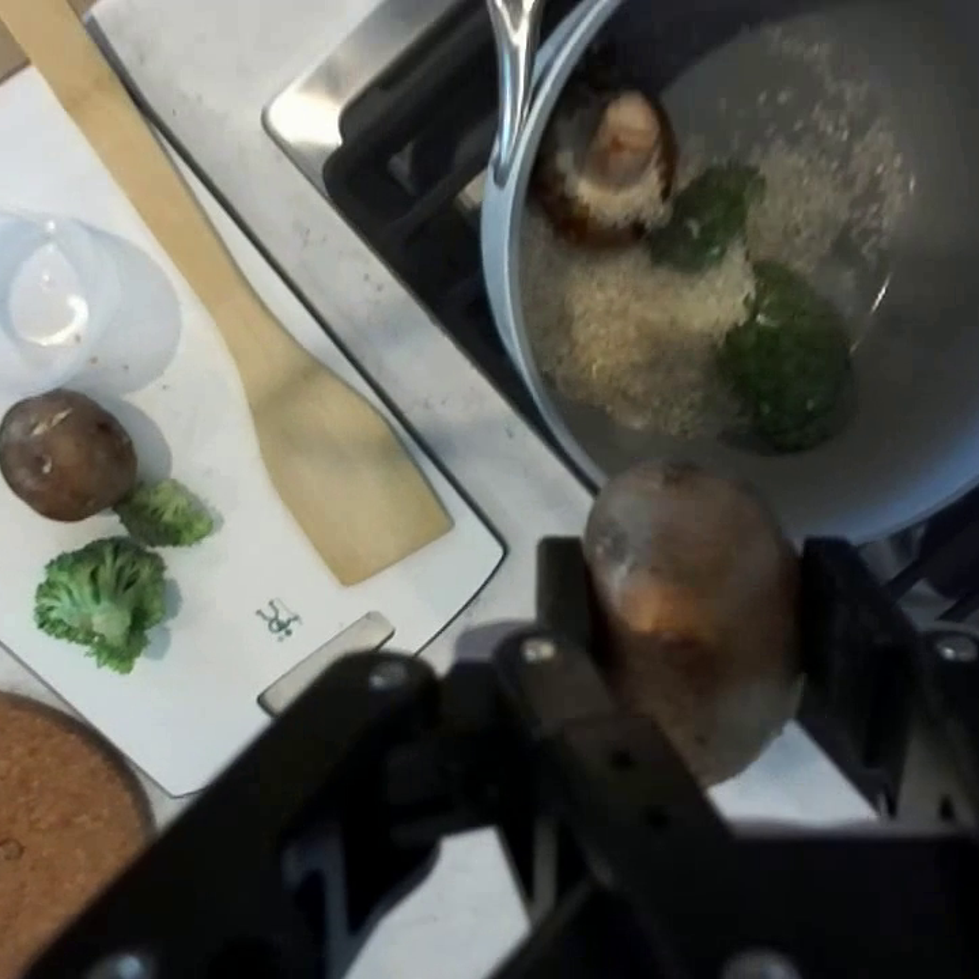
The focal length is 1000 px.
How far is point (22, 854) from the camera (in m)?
0.510
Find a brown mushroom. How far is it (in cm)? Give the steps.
Location: (67, 453)
Endpoints: (36, 396), (94, 513)
Apparent span = √((94 − 36)² + (513 − 396)²) = 131 px
True span ≈ 5.1 cm
Depth = focal length × true span ÷ apparent span = 1000 × 5.1 ÷ 131 = 38.9 cm
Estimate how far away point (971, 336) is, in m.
0.387
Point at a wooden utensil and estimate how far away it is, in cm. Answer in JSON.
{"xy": [344, 473], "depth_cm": 45.8}
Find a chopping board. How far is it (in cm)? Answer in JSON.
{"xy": [260, 603], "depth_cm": 48.3}
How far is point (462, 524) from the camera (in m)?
0.486
